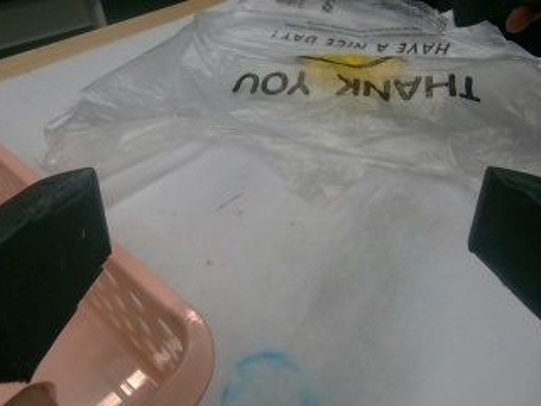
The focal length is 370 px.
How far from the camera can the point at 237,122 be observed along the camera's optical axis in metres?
0.32

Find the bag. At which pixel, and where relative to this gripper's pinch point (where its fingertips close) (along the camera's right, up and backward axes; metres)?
(352, 119), offset (0.068, 0.070, -0.219)

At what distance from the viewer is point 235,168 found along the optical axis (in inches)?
11.00

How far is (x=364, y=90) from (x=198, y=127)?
16.2 centimetres

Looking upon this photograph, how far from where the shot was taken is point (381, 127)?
0.32 metres

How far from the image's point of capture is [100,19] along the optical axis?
161.7 cm

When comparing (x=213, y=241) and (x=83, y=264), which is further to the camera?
(x=213, y=241)

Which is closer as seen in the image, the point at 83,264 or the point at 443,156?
the point at 83,264

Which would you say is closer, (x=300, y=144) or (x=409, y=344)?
(x=409, y=344)

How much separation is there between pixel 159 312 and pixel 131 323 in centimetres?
4.5

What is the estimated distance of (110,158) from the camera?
11.11 inches

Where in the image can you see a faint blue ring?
(267, 381)

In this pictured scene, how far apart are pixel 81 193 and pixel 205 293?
141 millimetres

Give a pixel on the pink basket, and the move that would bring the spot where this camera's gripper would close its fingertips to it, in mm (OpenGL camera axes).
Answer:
(166, 339), offset (-39, -50, -14)

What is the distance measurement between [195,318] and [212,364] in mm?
14

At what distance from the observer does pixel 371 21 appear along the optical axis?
46.8 centimetres

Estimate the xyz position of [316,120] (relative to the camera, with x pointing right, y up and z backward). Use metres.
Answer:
(0.041, 0.072, -0.322)

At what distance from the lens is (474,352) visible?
184 mm

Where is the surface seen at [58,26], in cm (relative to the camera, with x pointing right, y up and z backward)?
(-91.7, 76.4, -157.5)

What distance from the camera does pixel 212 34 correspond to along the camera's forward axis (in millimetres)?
408
